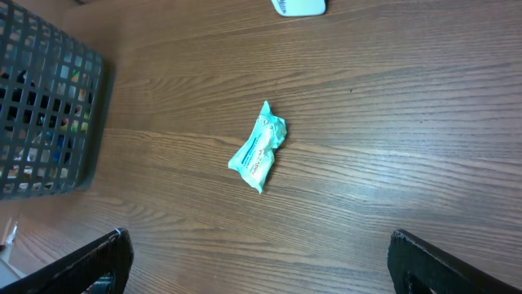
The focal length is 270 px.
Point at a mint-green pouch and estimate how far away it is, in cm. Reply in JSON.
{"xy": [250, 162], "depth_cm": 42.1}
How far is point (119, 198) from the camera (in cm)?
60.1
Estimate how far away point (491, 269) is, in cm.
30.1
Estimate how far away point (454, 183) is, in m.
0.328
